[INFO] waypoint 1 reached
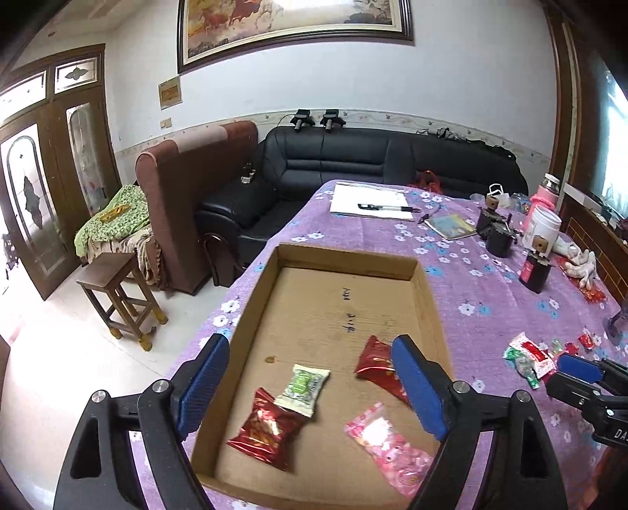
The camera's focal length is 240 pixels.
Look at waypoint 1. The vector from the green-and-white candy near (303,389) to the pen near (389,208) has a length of 18.1in.
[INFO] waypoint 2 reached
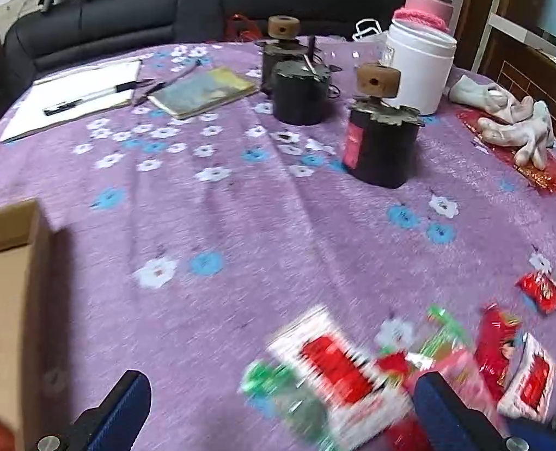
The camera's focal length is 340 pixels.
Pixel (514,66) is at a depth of 36.4in.
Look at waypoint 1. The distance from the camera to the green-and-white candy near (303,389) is 7.5in.
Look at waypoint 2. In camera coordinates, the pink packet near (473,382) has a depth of 5.2in.
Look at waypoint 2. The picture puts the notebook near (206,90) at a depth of 14.4in.
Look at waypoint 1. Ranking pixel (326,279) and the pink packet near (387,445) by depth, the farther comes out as pixel (326,279).
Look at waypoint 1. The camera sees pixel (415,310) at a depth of 11.3in.
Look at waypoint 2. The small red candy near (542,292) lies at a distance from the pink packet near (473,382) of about 4.7in.
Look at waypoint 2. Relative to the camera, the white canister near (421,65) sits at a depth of 12.7in.
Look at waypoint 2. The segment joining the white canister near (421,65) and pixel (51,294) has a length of 16.1in.
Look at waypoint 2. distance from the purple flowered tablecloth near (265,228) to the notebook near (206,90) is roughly 9.0in
